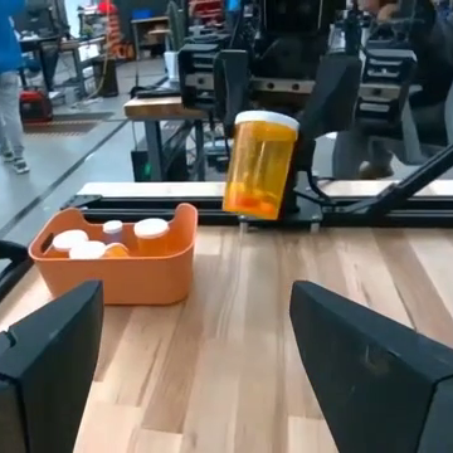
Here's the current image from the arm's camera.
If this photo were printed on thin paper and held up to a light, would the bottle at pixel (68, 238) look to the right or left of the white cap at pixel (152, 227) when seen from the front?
left
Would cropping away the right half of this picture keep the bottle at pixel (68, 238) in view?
yes
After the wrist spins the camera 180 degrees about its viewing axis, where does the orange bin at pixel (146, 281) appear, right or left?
right
